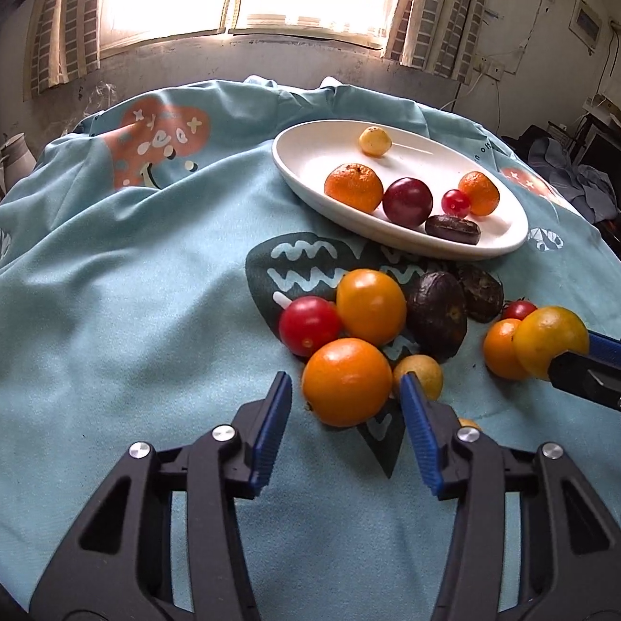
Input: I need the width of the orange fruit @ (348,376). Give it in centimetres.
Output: 3.7 cm.
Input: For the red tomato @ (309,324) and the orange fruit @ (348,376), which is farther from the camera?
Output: The red tomato.
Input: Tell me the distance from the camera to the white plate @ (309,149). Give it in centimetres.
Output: 27.2 cm.
